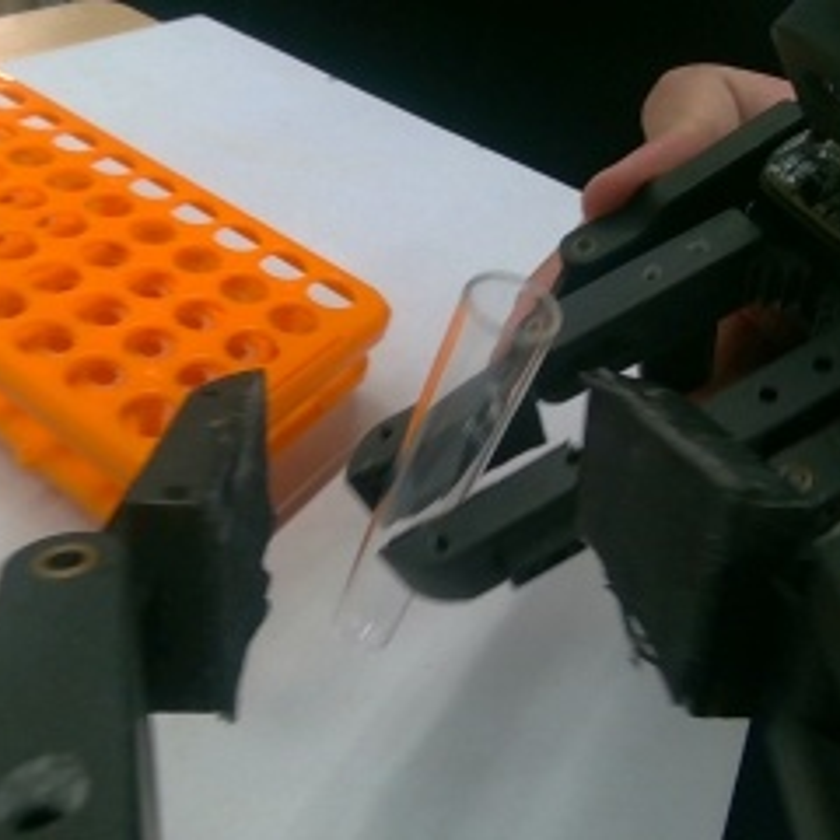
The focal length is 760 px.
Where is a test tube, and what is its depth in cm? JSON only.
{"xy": [505, 316], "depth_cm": 11.0}
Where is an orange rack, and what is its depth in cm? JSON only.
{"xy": [64, 281], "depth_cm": 25.9}
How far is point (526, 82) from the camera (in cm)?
103.0
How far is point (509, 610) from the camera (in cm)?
25.3
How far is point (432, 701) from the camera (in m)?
0.226
